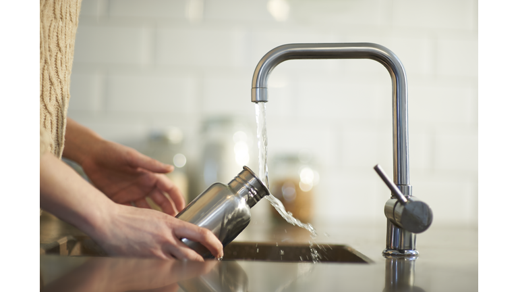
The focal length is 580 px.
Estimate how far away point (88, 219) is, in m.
0.696
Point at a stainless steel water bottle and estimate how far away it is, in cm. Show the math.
Pixel: (224, 209)
Edge pixels: (183, 242), (258, 178)
Size in the image = sqrt((258 - 183)^2 + (242 - 178)^2) = 99 px
Real size: about 13.2 cm
Distance from the camera = focal length * real size / size in the image = 580 * 13.2 / 99 = 77.3 cm
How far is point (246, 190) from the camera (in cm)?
80.0
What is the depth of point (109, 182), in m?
1.026
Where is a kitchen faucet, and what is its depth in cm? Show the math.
Pixel: (399, 132)
Edge pixels: (314, 44), (425, 227)
Size in the image = sqrt((425 - 314)^2 + (227 - 44)^2) = 214 px
Real size: about 28.9 cm
Distance from the camera = focal length * real size / size in the image = 580 * 28.9 / 214 = 78.3 cm
